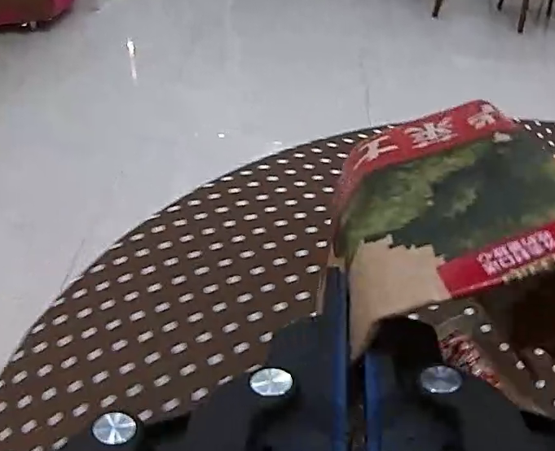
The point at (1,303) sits 111.6 cm from the camera.
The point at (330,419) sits 8.1 cm from the camera.
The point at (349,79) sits 198.6 cm from the camera.
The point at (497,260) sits 8.8 cm from the camera.
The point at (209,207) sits 29.1 cm from the camera.
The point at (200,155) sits 157.8 cm from the camera.
